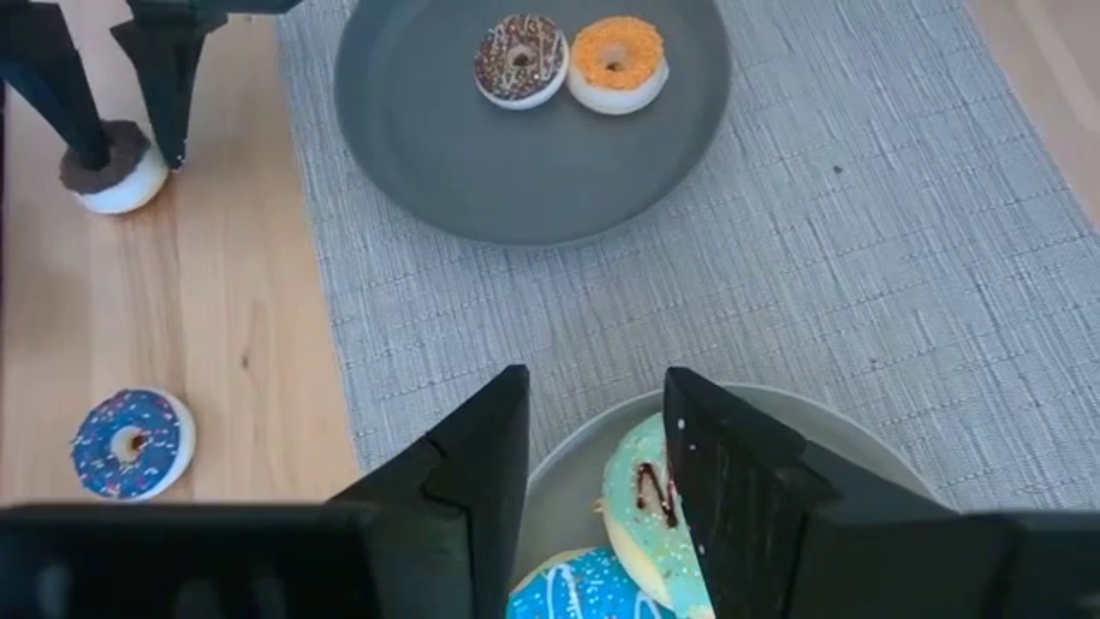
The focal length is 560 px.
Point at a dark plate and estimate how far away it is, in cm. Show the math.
Pixel: (432, 172)
Opposite edges: (339, 122), (719, 122)
Apparent size = 719 - 339 = 380 px
True size ≈ 18.6 cm
Distance from the camera = focal length * true size / apparent size = 560 * 18.6 / 380 = 27.4 cm
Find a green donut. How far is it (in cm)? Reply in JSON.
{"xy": [636, 490], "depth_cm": 19.7}
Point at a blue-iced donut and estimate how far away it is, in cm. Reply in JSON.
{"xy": [131, 441], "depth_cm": 24.4}
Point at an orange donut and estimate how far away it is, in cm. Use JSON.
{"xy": [617, 64], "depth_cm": 27.4}
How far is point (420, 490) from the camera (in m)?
0.06
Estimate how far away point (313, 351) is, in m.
0.27
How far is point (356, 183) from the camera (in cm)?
28.6
